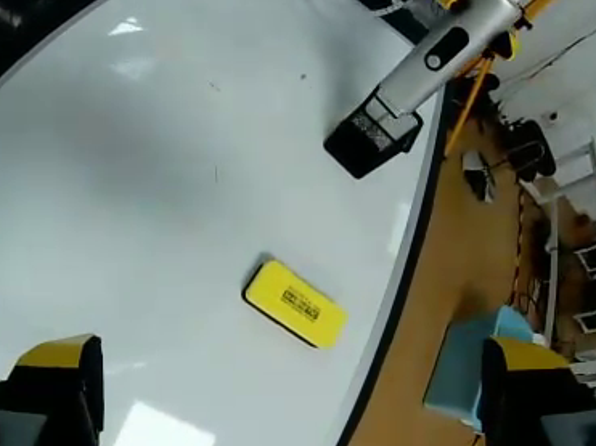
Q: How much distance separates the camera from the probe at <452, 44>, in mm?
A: 266
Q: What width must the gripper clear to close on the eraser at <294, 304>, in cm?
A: 5.3
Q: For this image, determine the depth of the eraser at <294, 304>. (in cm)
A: 33.8
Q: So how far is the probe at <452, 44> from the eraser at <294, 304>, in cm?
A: 30.0
